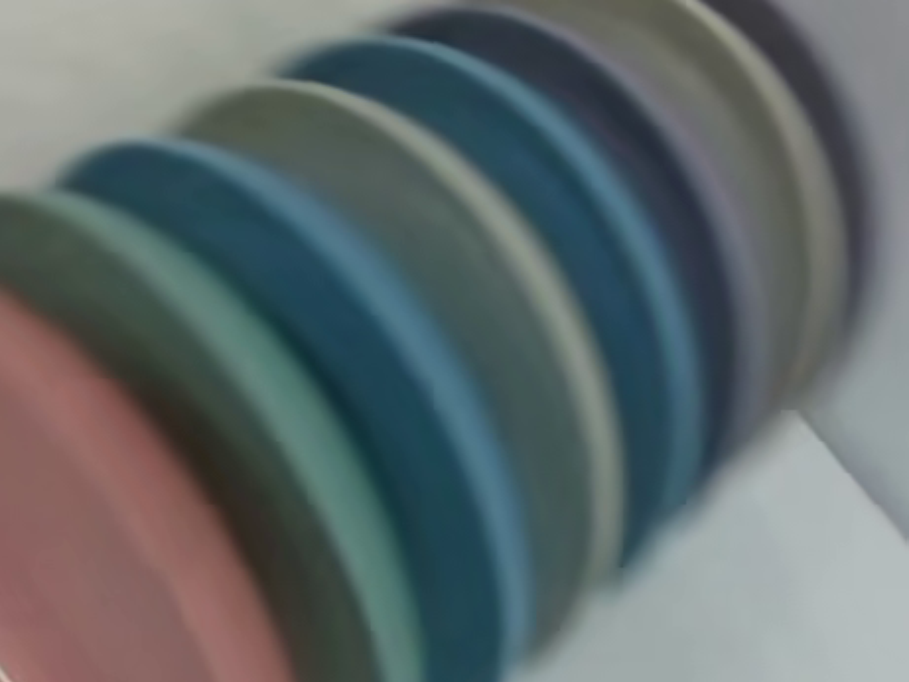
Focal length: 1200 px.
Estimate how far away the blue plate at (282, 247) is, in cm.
29.6
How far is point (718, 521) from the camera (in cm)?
55.2
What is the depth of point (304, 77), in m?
0.35
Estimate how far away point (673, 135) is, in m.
0.33
